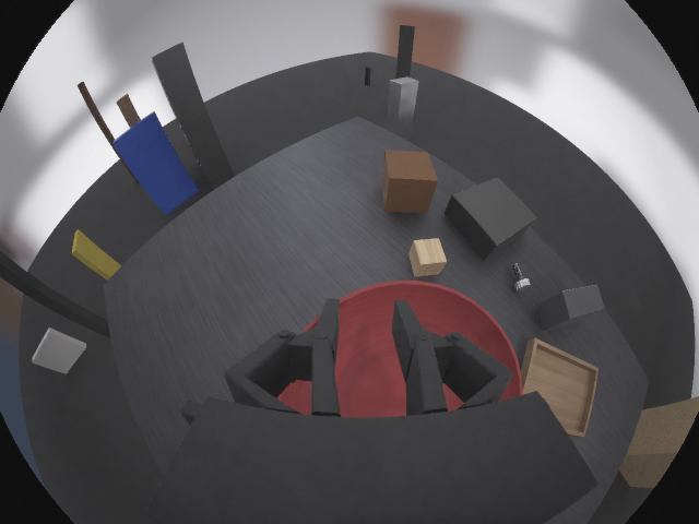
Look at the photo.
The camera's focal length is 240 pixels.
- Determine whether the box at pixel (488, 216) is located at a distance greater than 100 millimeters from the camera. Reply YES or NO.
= YES
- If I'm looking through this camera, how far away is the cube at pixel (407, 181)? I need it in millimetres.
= 232
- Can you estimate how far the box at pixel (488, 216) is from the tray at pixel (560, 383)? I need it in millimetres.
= 211
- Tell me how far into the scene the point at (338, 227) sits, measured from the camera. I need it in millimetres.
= 265
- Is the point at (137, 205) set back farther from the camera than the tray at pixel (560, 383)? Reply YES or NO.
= YES
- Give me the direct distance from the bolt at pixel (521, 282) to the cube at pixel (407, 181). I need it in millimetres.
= 165
